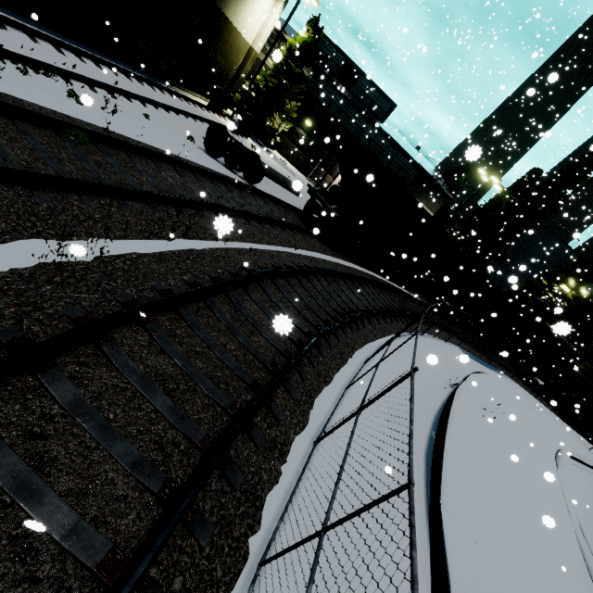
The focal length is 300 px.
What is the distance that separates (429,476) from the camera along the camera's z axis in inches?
277

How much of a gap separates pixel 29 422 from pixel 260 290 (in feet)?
16.3

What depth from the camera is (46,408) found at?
9.28 ft

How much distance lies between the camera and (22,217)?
13.9 feet

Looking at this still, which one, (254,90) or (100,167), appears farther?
(254,90)

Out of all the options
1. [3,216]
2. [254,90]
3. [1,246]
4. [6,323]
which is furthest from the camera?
[254,90]

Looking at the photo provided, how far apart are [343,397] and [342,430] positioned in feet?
2.99

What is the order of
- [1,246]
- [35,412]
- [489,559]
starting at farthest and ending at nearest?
[489,559], [1,246], [35,412]

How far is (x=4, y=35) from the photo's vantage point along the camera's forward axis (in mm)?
7852

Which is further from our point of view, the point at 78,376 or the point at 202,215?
the point at 202,215

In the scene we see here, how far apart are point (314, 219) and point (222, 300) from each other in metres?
12.1

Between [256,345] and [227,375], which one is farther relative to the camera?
[256,345]

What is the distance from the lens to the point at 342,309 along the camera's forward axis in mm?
9906

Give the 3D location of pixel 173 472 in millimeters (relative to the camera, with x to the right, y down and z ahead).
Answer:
(-1300, 1859, 3139)

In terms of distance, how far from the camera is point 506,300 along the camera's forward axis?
85.3 ft

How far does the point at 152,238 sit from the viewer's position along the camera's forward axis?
6000 millimetres

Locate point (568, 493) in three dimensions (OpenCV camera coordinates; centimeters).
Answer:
(1069, 774, 1166)

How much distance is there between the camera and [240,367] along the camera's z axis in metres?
4.85

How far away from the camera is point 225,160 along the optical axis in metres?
13.1

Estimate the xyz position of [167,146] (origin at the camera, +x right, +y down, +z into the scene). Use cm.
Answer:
(-449, -520, 1030)

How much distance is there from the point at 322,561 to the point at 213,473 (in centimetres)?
178

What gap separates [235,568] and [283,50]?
29150mm

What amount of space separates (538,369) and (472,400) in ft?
83.7
